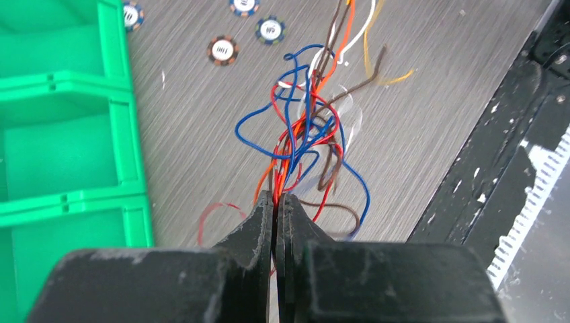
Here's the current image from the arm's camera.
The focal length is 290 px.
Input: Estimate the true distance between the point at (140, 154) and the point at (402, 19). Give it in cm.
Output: 38.6
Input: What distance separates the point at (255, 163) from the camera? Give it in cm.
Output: 36.9
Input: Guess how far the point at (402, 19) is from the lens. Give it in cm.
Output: 40.1
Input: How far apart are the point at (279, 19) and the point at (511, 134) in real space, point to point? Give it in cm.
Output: 35.2
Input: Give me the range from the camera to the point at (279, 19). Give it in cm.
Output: 39.1
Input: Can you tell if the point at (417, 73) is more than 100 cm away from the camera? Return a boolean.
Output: false
